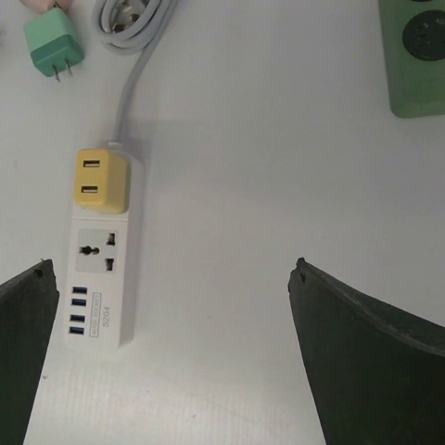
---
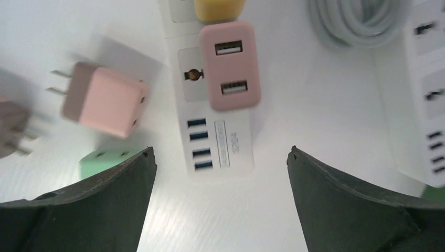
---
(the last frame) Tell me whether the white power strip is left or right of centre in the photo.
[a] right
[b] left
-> a
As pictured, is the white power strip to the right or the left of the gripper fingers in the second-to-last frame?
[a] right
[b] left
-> b
